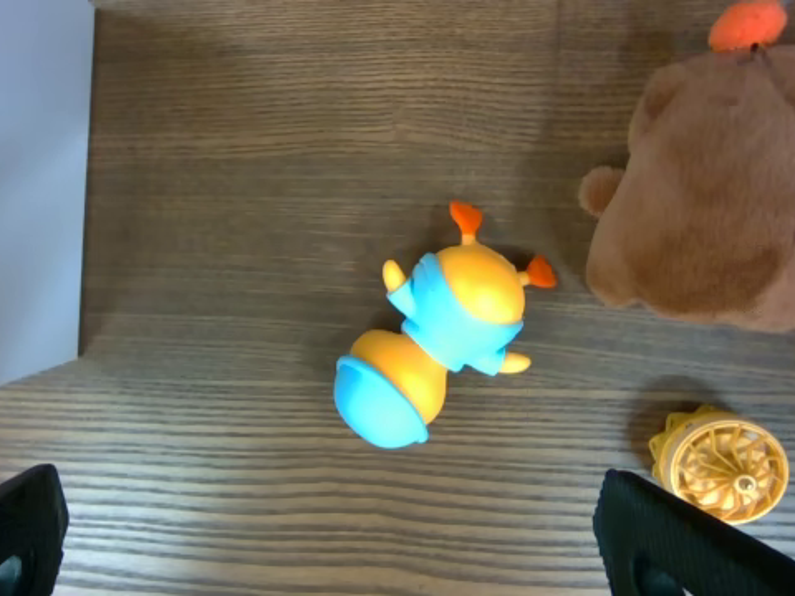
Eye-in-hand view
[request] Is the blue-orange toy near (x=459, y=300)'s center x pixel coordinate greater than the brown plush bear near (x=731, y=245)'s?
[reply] No.
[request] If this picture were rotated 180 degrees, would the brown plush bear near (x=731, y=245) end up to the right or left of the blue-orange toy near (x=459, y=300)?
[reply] Left.
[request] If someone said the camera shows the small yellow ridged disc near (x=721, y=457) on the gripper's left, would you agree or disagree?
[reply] Disagree.
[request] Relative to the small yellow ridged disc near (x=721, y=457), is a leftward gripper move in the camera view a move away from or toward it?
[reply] Away from.
